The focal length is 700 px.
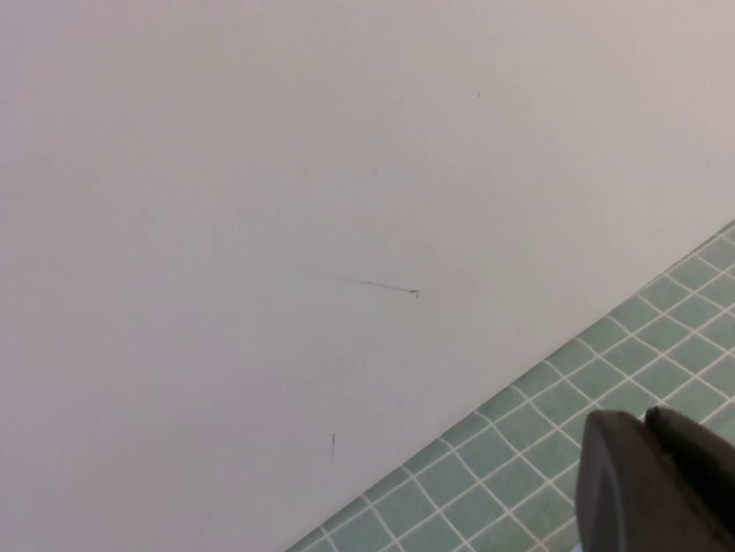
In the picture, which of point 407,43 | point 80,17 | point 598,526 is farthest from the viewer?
point 407,43

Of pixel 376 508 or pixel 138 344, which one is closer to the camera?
pixel 138 344

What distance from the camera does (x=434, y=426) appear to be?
0.536 m

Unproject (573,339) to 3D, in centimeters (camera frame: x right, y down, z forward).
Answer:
(17.3, 4.9, 59.8)

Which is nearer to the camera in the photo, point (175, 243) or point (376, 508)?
point (175, 243)

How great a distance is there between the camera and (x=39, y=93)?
268 mm

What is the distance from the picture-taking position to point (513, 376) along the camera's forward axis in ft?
1.865

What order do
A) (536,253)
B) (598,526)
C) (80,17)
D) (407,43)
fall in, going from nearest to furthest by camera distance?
(598,526) < (80,17) < (407,43) < (536,253)

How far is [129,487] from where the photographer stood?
1.281 ft

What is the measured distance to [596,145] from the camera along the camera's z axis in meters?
0.484

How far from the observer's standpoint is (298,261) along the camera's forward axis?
384 millimetres

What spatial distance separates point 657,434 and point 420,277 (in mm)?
343

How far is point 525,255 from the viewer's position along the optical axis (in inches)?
19.62

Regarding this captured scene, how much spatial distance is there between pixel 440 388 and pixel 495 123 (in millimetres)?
201

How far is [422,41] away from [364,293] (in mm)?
149

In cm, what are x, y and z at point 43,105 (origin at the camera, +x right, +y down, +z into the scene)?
(-12.6, -6.8, 27.1)

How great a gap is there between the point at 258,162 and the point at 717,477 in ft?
0.919

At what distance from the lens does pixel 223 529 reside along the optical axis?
1.478ft

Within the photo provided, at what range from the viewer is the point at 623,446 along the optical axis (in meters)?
0.097

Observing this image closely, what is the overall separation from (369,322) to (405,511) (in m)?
0.157

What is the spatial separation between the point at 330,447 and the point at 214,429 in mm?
98

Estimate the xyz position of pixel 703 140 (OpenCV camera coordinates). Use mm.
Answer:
(266, -113, 562)
